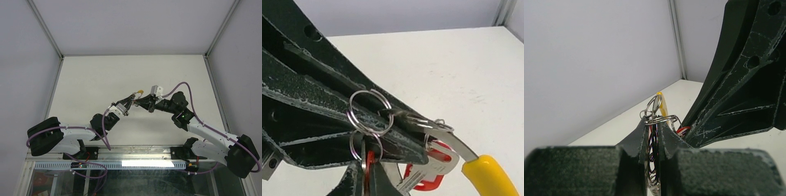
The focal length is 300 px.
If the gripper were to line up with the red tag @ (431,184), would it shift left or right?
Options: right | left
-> right
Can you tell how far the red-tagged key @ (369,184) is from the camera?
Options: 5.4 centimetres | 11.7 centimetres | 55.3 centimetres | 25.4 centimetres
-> 11.7 centimetres
